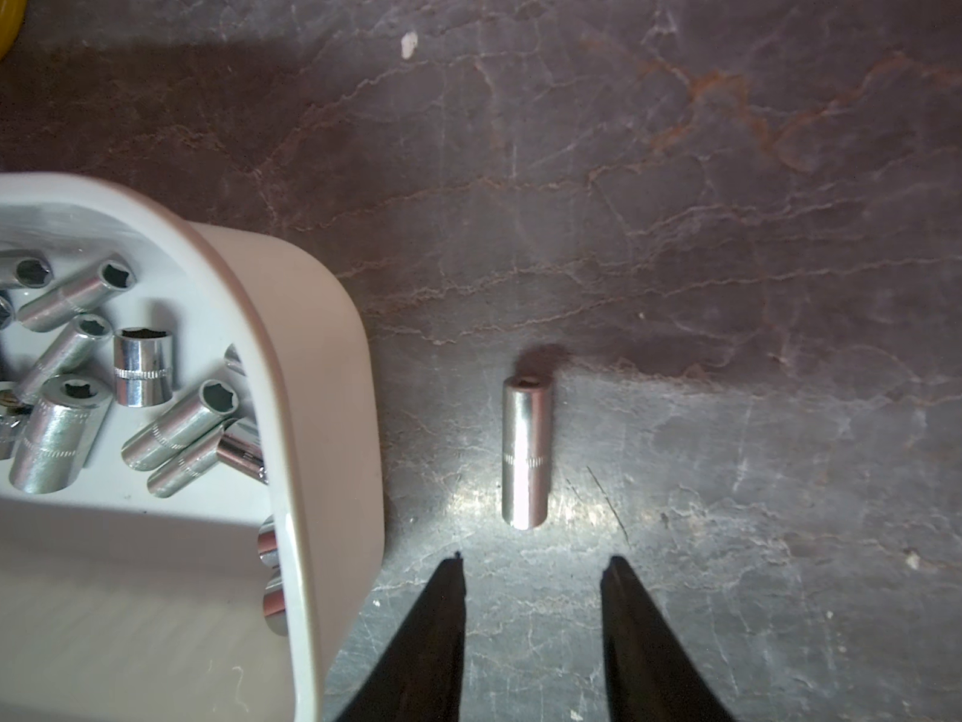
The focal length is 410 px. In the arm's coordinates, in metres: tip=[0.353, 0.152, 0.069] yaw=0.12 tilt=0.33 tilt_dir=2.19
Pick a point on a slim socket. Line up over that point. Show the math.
Slim socket: at (525, 451)
Where the gripper would land: (553, 481)
Error right in the image ~ -0.008 m
Error up in the image ~ 0.013 m
Image right, in the arm's axes = (cos(yaw), sin(yaw)) = (cos(0.12), sin(0.12)) = (0.993, 0.120)
Image up, in the arm's axes = (-sin(yaw), cos(yaw)) = (-0.120, 0.993)
Move = error right * image right + error up * image up = -0.008 * (0.993, 0.120) + 0.013 * (-0.120, 0.993) = (-0.010, 0.012) m
Goal = tip + move = (0.353, 0.152) + (-0.010, 0.012) = (0.343, 0.164) m
Distance to move = sqrt((-0.010)**2 + 0.012**2) = 0.016 m
Lined up before moving (within 0.02 m)? 0.016 < 0.02, so yes
